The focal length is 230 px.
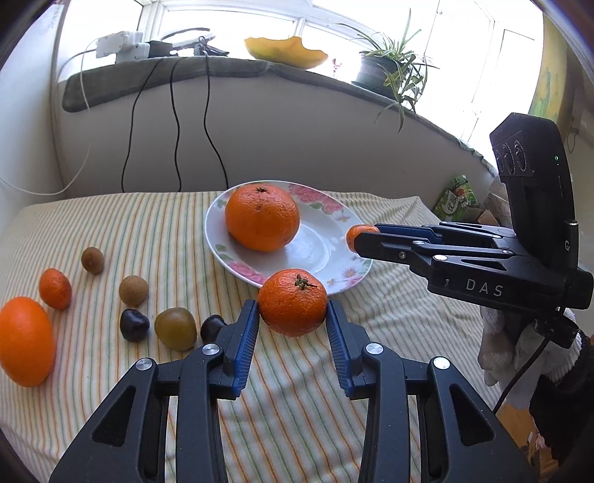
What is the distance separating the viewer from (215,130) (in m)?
0.381

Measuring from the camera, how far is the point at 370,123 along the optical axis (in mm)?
464

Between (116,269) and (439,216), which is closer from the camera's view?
(116,269)

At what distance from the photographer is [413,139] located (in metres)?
0.523

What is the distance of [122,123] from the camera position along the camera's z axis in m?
0.287

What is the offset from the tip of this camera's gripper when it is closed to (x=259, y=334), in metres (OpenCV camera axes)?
(-0.026, 0.036, 0.044)

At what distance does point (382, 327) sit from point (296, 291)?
0.143 meters

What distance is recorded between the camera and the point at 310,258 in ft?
0.805

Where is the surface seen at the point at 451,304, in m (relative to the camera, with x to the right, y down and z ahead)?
(0.213, 0.077, 0.245)

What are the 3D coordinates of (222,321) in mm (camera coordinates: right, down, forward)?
(-51, 55, 157)

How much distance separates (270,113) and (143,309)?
40.0cm

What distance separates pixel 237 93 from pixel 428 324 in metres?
0.466

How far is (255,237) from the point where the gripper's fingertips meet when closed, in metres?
0.088

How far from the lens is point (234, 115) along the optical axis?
0.372 meters

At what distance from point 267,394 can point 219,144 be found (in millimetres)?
428

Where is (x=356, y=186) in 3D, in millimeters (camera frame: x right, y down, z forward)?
(178, -166, 596)

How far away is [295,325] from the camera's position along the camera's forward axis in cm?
10.2

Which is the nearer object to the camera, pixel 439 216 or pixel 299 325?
pixel 299 325

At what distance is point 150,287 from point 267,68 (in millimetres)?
398

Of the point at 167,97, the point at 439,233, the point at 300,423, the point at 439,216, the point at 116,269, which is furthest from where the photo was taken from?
the point at 439,216

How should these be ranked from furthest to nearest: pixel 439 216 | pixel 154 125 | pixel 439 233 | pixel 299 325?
pixel 439 216 > pixel 154 125 > pixel 439 233 > pixel 299 325

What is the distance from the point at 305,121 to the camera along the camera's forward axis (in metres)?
0.425

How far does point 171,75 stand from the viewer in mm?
265

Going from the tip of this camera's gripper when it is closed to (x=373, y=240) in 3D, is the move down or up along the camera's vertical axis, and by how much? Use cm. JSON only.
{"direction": "up", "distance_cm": 3.9}

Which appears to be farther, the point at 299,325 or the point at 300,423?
the point at 300,423

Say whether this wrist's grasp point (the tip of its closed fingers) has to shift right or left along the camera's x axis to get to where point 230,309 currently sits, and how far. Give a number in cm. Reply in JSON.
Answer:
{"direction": "left", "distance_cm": 5.3}

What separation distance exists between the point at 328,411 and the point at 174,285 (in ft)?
0.546
